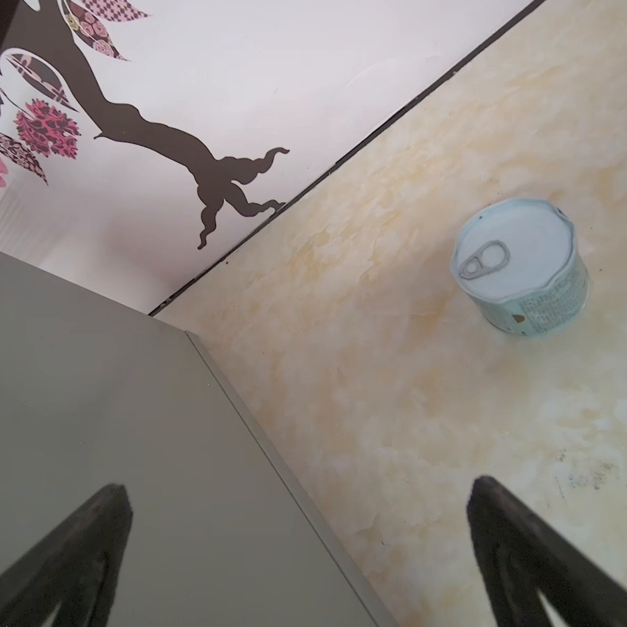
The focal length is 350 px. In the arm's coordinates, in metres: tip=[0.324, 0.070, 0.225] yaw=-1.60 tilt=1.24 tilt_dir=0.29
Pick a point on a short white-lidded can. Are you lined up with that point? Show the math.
Short white-lidded can: at (519, 268)
Going straight down, the gripper lands at: (520, 542)
Gap right in the picture ≈ 0.066 m
Gap up in the picture ≈ 0.132 m
Picture right, in the arm's axes = (cos(yaw), sin(yaw)) = (cos(-1.60), sin(-1.60)) = (-0.029, -1.000)
Picture up, in the arm's axes = (-sin(yaw), cos(yaw)) = (1.000, -0.029)
Move = gap right · picture right + gap up · picture up = 0.066 · (-0.029, -1.000) + 0.132 · (1.000, -0.029) = (0.130, -0.070) m
Target = tip + move = (0.324, 0.070) + (0.130, -0.070) = (0.454, 0.000) m
Distance to move = √(0.130² + (-0.070)²) = 0.148 m
Lined up (within 0.02 m)? 0.148 ≥ 0.02, so no
